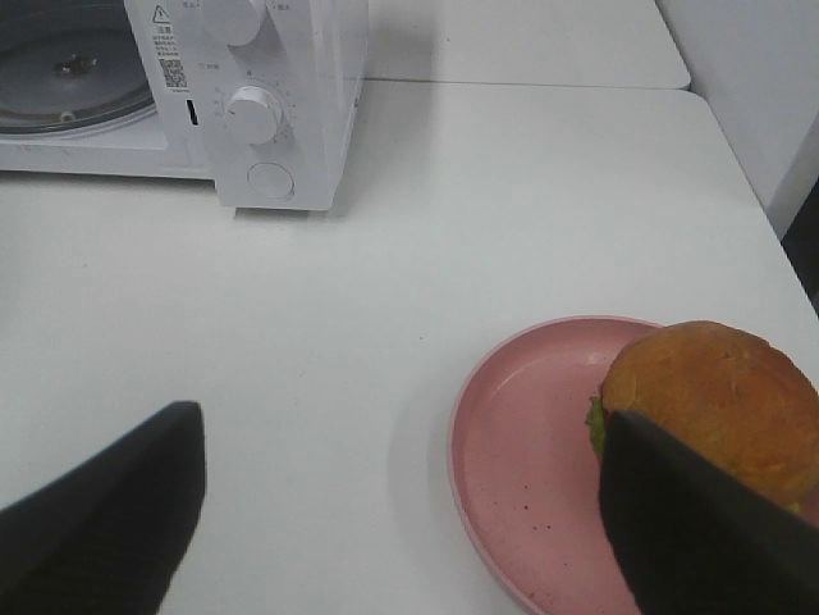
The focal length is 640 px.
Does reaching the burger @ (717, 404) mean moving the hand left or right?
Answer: Pretty sure it's right.
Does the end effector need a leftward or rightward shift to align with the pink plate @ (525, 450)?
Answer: From what I can see, right.
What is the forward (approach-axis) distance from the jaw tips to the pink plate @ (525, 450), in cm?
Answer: I'd say 21.8 cm.
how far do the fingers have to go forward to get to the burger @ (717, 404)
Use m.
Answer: Approx. 0.150 m.
